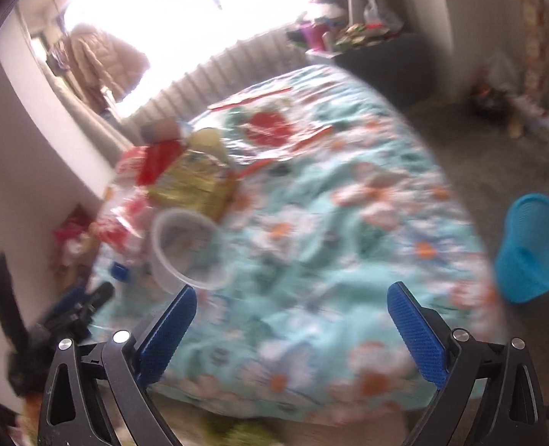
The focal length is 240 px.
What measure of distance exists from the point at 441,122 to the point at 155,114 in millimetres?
2052

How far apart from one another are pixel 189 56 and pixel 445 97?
1.906 metres

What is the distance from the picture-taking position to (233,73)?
1.771m

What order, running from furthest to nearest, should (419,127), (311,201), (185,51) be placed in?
(185,51) > (419,127) > (311,201)

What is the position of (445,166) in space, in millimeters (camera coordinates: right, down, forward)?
(700, -236, 769)

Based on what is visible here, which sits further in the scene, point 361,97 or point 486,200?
point 486,200

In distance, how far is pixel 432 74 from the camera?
76.5 centimetres

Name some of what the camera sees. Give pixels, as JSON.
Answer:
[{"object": "blue bin", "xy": [537, 248]}]

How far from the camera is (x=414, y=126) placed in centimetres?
96.7

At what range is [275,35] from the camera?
5.316ft

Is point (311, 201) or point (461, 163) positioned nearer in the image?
point (311, 201)

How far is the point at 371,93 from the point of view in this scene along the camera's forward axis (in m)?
0.282

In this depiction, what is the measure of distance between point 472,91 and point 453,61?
0.265 metres

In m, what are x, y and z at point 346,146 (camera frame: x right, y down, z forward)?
(0.076, -0.083, 0.238)

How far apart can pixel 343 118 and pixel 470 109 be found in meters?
1.336

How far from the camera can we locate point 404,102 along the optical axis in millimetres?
877

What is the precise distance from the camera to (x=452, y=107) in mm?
893

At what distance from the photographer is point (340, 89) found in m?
0.311
